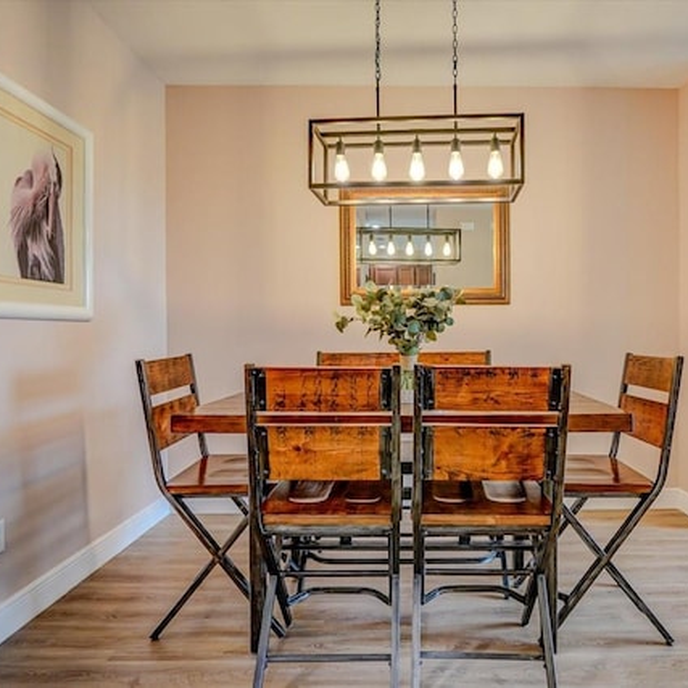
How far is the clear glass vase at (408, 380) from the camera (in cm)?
209.8
